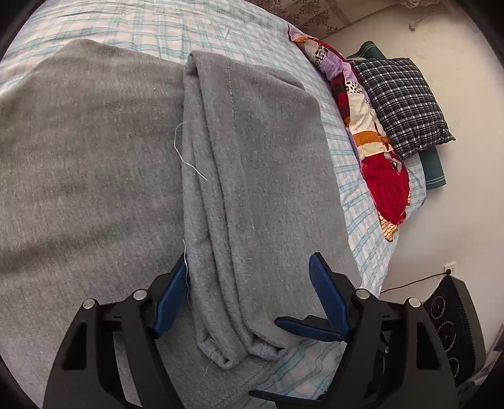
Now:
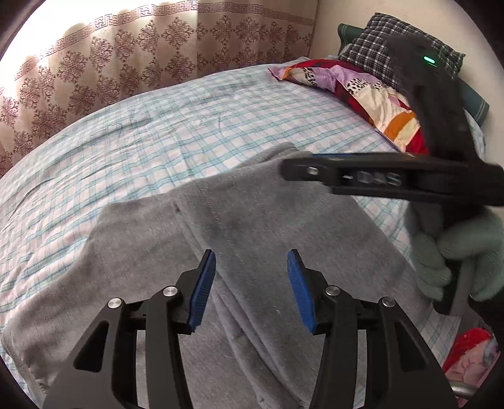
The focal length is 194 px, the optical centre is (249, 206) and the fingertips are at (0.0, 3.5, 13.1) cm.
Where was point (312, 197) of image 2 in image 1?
[310, 138]
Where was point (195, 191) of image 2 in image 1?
[222, 63]
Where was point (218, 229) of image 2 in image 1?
[230, 110]
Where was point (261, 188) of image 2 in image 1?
[279, 102]
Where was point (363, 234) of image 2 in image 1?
[335, 195]
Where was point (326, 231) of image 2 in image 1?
[311, 174]
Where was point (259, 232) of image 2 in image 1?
[265, 138]
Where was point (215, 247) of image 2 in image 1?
[223, 122]
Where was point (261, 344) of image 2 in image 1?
[230, 260]
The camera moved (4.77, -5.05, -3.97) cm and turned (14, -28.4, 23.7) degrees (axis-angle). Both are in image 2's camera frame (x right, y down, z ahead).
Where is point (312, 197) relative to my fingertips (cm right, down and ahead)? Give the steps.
Same point in image 1: (310, 138)
Lens distortion: small
With the camera's turn undone = (310, 138) rotated by (-14, 28.4, -23.7) degrees = (398, 131)
Parallax in x = 398 - 312 = 86 px
Pixels from centre = 398 - 249 = 149 px
Depth = (focal length * move right - pixels from centre * move ahead) / parallax = (194 * 4.77 - 149 * (-3.97)) / 86 = (925.38 - (-591.53)) / 86 = 1516.91 / 86 = 17.6 cm
Right of the camera ≈ 6.0 cm
Down from the camera ≈ -0.9 cm
Offset = (right, down, depth) - fingertips = (6.0, -0.9, 17.6) - (0.0, 3.5, 13.1) = (6.0, -4.4, 4.5) cm
Between the fingers? no
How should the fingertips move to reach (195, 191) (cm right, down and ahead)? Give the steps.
Same point in image 1: (222, 63)
Lens distortion: too large to triangulate
Depth by eye ≈ 17.1 cm
Right of the camera ≈ -5.0 cm
Down from the camera ≈ -1.4 cm
Offset = (right, down, depth) - fingertips = (-5.0, -1.4, 17.1) - (0.0, 3.5, 13.1) = (-5.0, -4.9, 4.0) cm
Between the fingers? no
